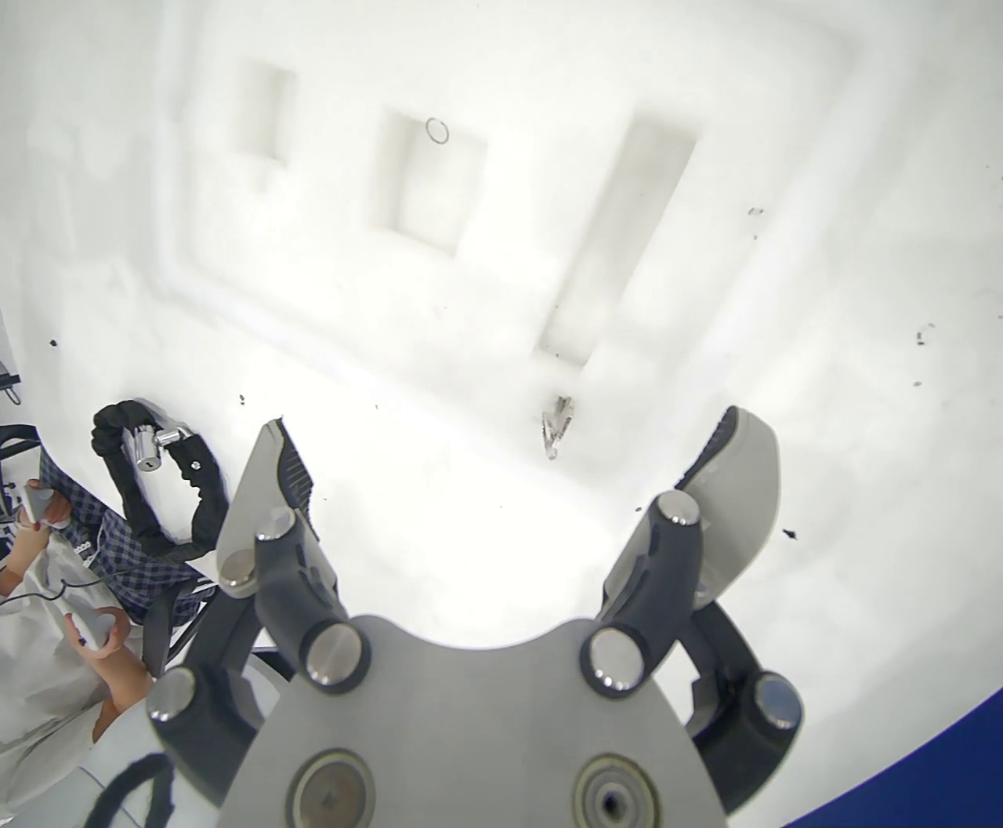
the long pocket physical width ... 2.3 cm.
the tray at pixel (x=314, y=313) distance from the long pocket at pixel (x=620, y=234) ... 15.5 cm.
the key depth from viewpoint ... 17.2 cm.
